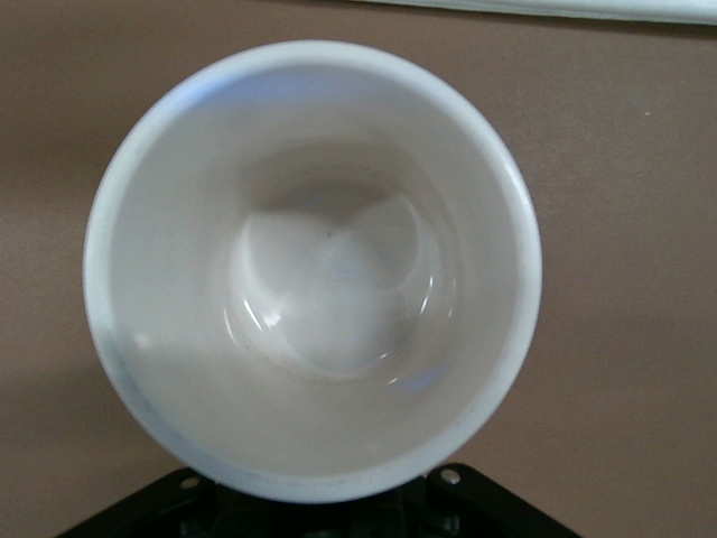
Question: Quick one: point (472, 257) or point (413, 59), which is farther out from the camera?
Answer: Between point (472, 257) and point (413, 59), the one that lies farther from the camera is point (413, 59).

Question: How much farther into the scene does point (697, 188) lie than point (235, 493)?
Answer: The camera's distance to point (697, 188) is greater than its distance to point (235, 493) by 9.7 cm.

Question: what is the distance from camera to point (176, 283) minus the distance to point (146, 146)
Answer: Depth-wise, point (176, 283) exceeds point (146, 146) by 2.8 cm.

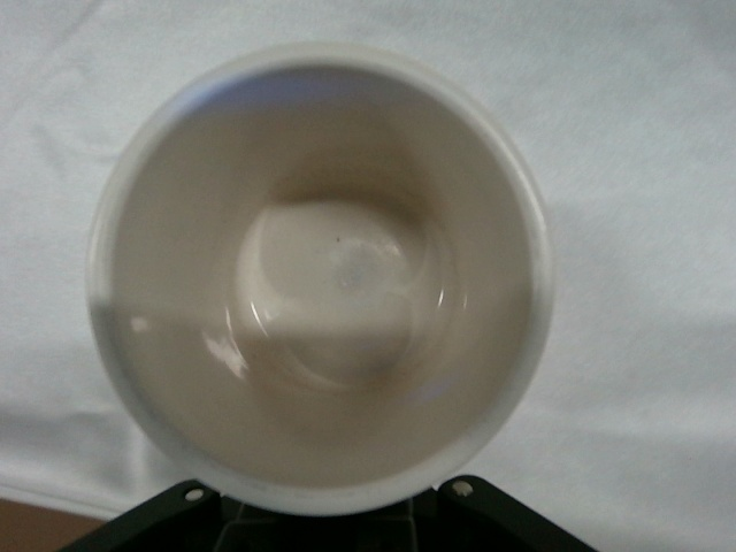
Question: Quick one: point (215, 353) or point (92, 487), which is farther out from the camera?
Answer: Between point (215, 353) and point (92, 487), the one that lies farther from the camera is point (92, 487).

